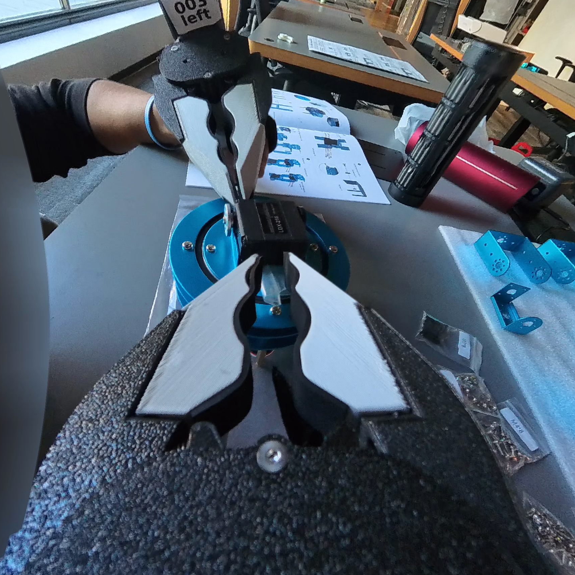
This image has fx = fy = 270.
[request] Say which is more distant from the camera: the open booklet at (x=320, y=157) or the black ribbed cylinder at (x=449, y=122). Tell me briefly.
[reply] Looks like the open booklet.
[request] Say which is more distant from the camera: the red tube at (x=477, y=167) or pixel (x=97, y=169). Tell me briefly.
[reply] Looks like pixel (x=97, y=169).
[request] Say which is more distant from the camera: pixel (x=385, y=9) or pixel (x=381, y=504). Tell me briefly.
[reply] Looks like pixel (x=385, y=9).
